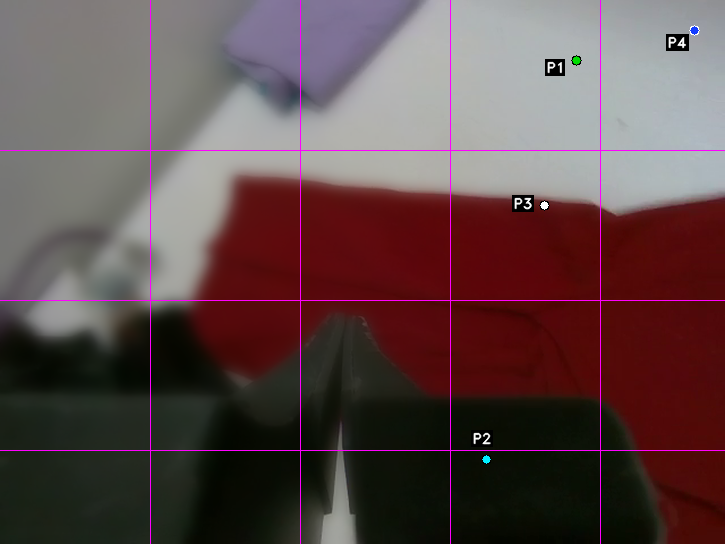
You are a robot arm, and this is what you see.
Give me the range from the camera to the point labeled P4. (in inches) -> 14.7 in
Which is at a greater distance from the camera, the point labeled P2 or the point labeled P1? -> the point labeled P1
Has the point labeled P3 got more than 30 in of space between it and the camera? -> no
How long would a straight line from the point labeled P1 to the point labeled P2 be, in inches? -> 18.8 in
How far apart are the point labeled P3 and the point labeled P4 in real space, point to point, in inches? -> 7.6 in
